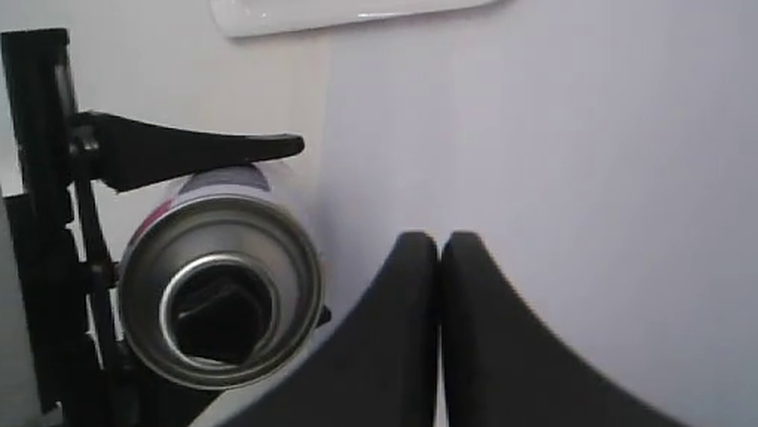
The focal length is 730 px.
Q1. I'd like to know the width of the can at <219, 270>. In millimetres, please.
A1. 64 millimetres

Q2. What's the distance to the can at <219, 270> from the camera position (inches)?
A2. 9.2 inches

